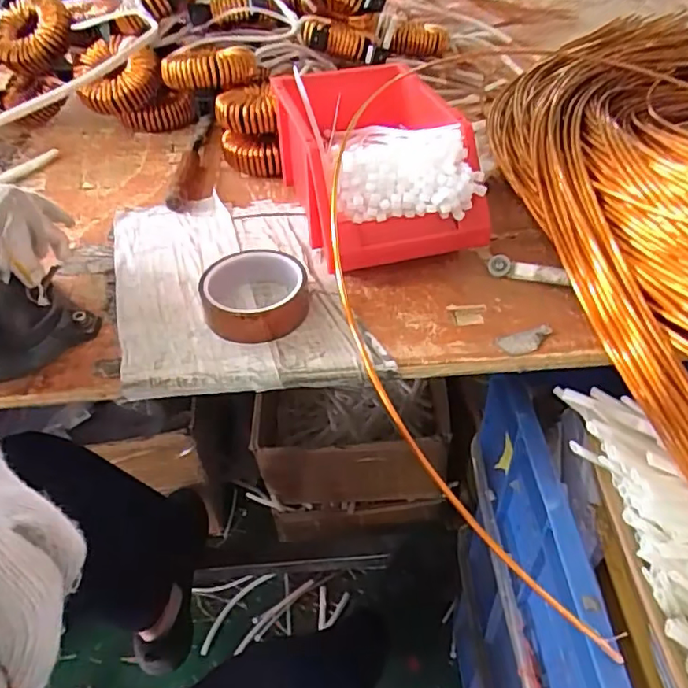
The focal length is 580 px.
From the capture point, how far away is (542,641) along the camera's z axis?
21.48 inches

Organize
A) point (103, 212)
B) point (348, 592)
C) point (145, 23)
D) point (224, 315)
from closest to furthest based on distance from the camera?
point (224, 315) < point (103, 212) < point (145, 23) < point (348, 592)

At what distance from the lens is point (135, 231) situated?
62.2 centimetres

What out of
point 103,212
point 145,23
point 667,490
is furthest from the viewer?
point 145,23

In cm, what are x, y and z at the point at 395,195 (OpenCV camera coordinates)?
(4.5, -12.9, 50.8)

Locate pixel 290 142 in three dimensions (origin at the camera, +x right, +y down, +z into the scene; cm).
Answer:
(-5.6, -21.2, 61.6)

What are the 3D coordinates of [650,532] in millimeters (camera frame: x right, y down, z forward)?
(211, 130, 402)

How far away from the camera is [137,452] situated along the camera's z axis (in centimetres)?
98.4

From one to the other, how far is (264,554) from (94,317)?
2.064 feet

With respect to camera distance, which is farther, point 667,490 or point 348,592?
point 348,592

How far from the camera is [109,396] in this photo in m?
0.462

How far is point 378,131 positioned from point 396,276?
175 millimetres

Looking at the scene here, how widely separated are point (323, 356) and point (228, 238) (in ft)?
0.691

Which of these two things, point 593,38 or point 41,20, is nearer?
point 41,20

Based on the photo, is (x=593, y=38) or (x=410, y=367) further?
(x=593, y=38)

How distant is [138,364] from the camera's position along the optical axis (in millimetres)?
479

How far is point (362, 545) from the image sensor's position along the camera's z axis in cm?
100.8

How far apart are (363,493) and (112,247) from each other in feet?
1.989

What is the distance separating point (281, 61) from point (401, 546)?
793 mm

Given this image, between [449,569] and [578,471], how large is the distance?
49.6cm

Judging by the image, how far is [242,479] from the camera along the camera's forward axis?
4.198ft

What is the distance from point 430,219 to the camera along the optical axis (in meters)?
0.517

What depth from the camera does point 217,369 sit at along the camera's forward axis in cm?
46.6
